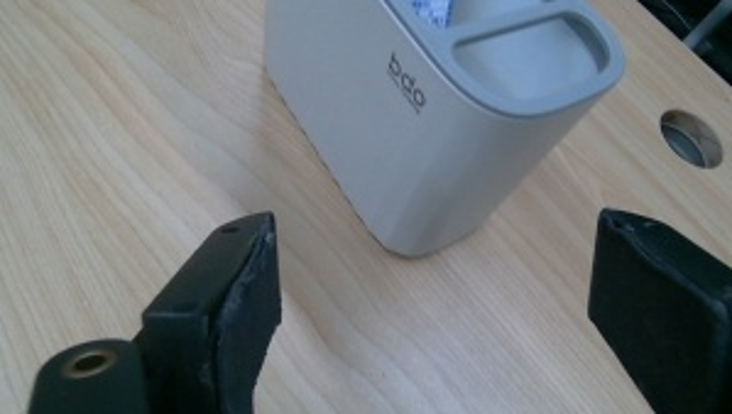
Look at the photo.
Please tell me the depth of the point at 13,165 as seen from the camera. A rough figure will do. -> 23 cm
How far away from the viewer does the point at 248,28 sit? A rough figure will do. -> 30 cm
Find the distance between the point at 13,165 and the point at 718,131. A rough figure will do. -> 42 cm
